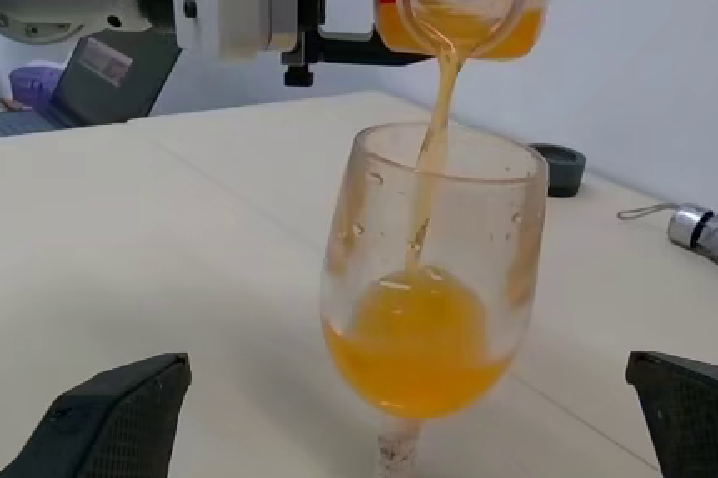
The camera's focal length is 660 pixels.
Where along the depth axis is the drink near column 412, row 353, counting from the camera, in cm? about 20.0 centimeters
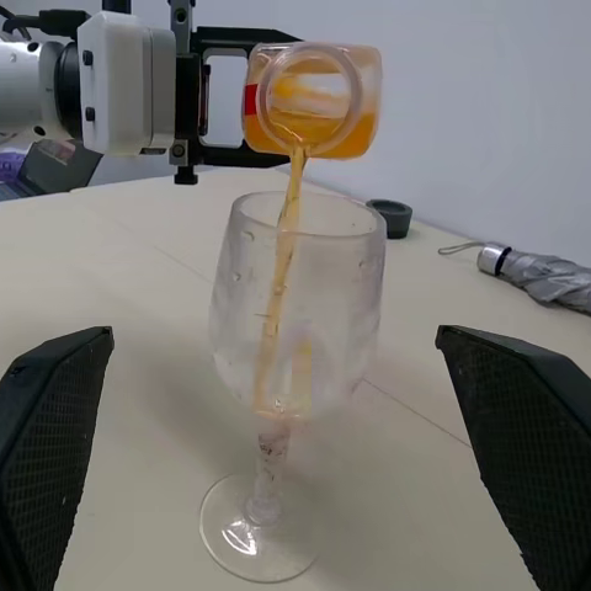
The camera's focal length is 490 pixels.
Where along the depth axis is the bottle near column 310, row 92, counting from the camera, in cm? about 17.1 centimeters
